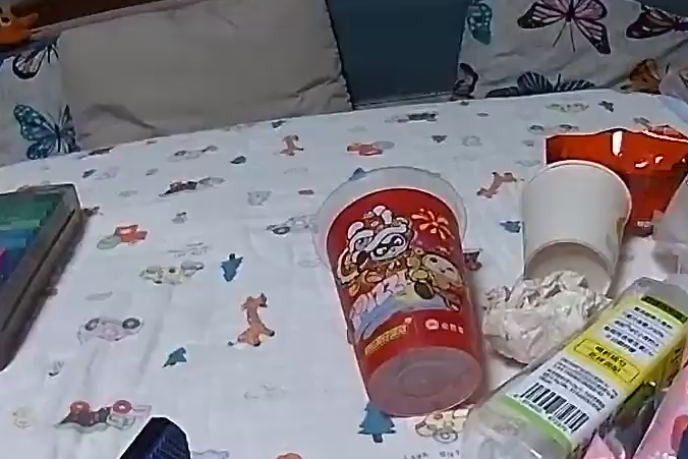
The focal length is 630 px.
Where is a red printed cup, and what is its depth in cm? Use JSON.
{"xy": [388, 230], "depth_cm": 32.1}
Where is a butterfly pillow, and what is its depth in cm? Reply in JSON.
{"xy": [534, 33], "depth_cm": 128.7}
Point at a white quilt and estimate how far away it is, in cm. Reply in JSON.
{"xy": [195, 308], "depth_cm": 39.6}
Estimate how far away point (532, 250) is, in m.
0.357
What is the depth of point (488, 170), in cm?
55.0
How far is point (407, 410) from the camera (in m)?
0.303
